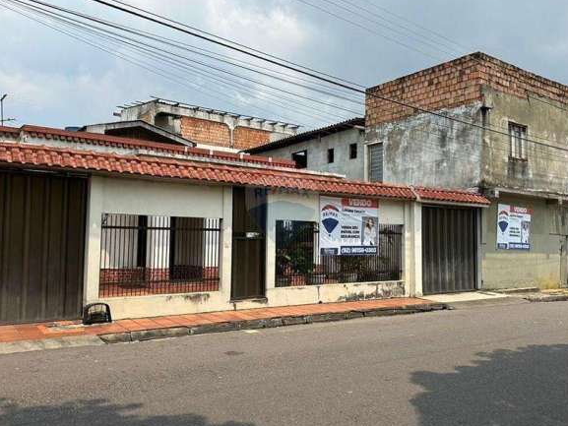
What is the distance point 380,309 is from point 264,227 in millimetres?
3272

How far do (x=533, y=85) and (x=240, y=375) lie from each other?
678 inches

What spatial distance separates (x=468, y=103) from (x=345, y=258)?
26.5 ft

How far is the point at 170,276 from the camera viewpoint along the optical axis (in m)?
10.2

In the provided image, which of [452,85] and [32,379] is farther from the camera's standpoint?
[452,85]

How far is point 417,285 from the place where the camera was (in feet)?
45.9

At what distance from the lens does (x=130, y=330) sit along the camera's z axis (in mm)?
8431

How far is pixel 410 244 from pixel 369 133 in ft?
27.6

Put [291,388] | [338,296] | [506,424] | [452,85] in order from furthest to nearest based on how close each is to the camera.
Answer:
[452,85]
[338,296]
[291,388]
[506,424]

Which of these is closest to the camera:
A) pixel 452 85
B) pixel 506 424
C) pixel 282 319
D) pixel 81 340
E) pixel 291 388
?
pixel 506 424

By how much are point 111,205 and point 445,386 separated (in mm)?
6617

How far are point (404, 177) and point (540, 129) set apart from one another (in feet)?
17.1

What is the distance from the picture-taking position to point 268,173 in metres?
11.4

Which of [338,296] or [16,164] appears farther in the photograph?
[338,296]

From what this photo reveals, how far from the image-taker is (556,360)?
6798 mm

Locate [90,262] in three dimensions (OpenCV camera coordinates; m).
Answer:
(-3.49, 0.89, 9.03)

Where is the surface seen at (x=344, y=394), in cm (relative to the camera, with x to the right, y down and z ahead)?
(61, 185, 514)

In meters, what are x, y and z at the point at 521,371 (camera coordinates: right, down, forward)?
(2.90, 1.94, 6.17)

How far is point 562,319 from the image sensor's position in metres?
10.8

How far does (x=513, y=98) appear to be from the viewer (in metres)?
17.7

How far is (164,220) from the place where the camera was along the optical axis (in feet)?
36.5

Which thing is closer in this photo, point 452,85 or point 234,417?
point 234,417

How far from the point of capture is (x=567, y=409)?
4769 mm
